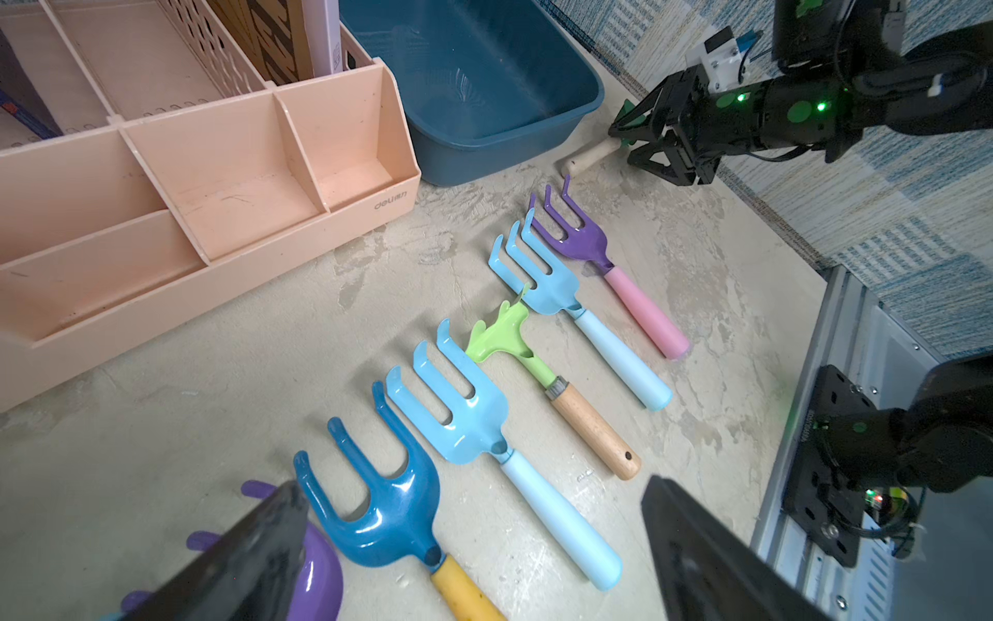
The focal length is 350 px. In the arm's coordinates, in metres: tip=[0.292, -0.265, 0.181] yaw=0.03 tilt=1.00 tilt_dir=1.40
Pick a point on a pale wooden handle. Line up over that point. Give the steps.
Pale wooden handle: at (588, 156)
Where the gripper would land: (412, 503)
Gap right in the image ~ 0.177 m
Gap up in the image ~ 0.342 m
Image right, in the arm's axes = (cos(yaw), sin(yaw)) = (cos(0.03), sin(0.03)) = (1.000, 0.030)
Image up, in the arm's axes = (-sin(yaw), cos(yaw)) = (-0.030, 1.000)
Move = gap right * image right + gap up * image up = 0.177 * (1.000, 0.030) + 0.342 * (-0.030, 1.000) = (0.167, 0.347) m
Target = tip + move = (0.292, -0.265) + (0.167, 0.347) = (0.459, 0.082) m
Distance to move = sqrt(0.167**2 + 0.347**2) = 0.385 m
Lined up to begin with (within 0.02 m)? 0.385 >= 0.02, so no
